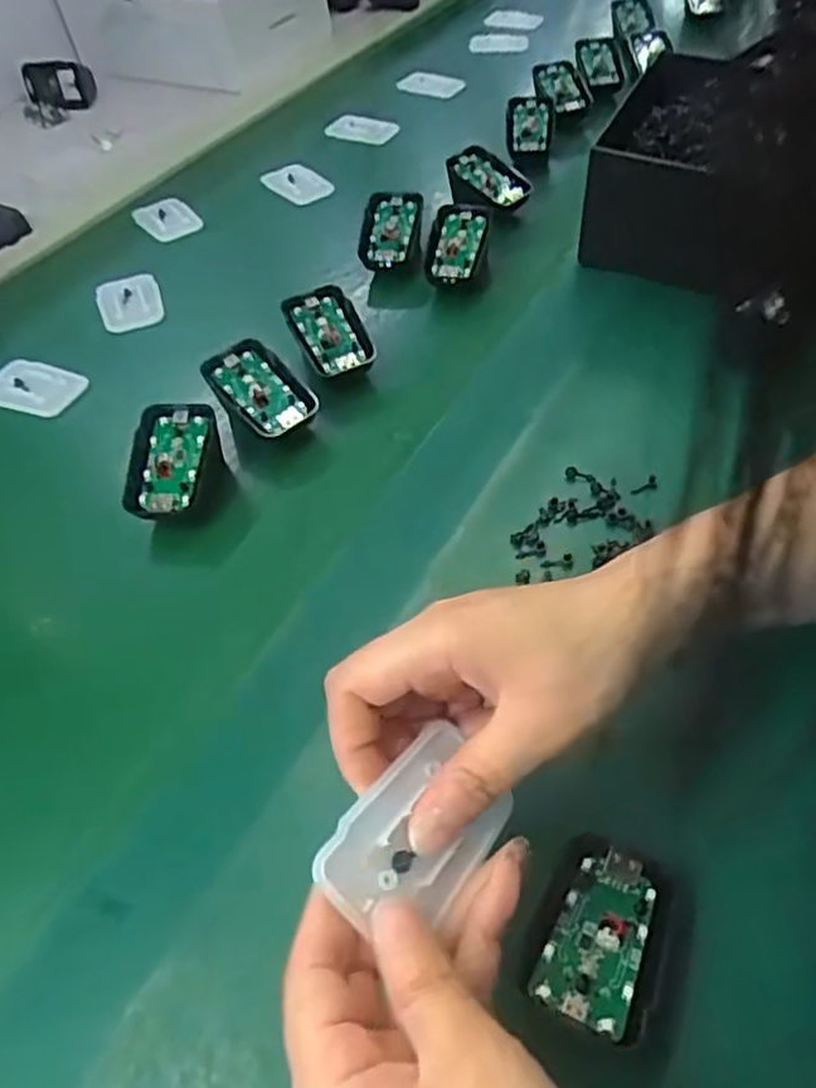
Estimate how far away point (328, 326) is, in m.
0.503
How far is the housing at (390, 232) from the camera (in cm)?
59.5
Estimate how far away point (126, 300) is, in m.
0.576
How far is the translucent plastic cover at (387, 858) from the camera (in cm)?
24.8
